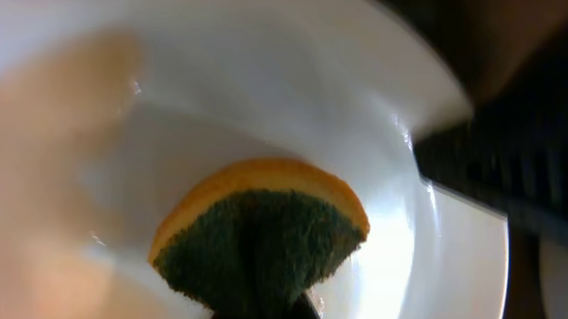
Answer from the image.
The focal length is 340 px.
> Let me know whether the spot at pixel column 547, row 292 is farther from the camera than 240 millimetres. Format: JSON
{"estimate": false}
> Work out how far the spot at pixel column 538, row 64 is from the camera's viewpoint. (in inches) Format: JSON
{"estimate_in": 3.3}
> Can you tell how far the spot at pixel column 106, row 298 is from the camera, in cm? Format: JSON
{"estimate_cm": 8.9}
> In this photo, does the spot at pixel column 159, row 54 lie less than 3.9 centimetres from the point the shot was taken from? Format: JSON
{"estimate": false}
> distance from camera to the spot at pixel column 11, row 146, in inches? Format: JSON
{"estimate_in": 3.0}
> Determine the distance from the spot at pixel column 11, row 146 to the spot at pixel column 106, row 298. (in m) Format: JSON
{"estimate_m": 0.046}
